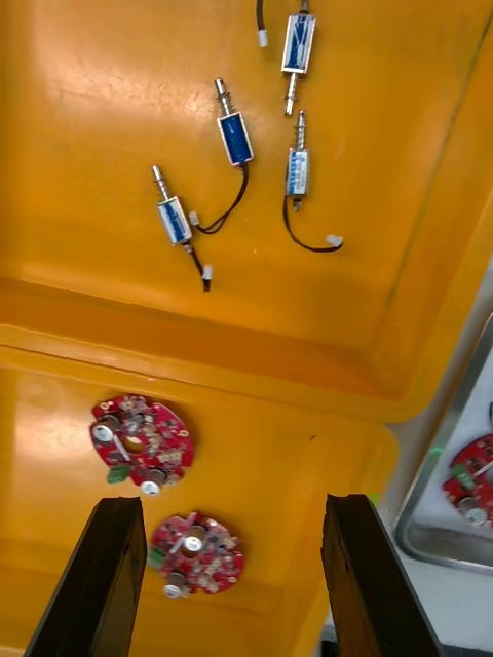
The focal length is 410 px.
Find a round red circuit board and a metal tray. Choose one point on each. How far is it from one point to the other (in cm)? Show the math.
Round red circuit board: at (144, 441), depth: about 33.4 cm
Metal tray: at (425, 524), depth: about 36.2 cm
Gap across the image: about 26.2 cm
Depth gap = 36.2 - 33.4 = 2.8 cm
Straight-line distance = sqrt(gap across the image^2 + depth gap^2) = sqrt(26.2^2 + 2.8^2) = 26.3 cm
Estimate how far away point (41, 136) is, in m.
0.268
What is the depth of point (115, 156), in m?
0.271
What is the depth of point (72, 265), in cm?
29.9
